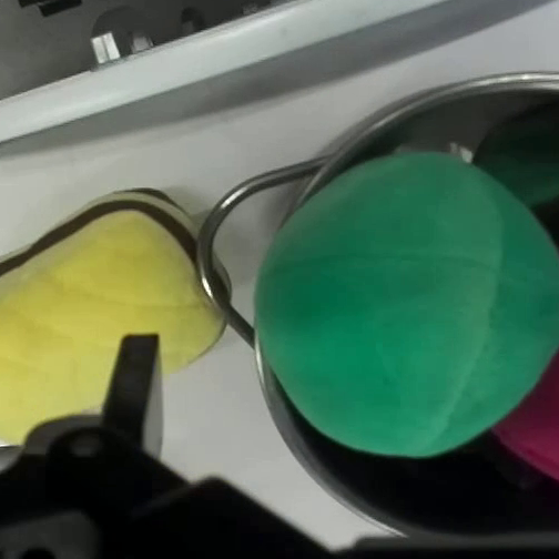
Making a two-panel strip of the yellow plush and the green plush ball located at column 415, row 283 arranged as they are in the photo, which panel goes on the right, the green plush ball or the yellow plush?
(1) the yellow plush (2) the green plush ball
2

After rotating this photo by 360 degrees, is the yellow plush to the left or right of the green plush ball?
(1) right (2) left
2

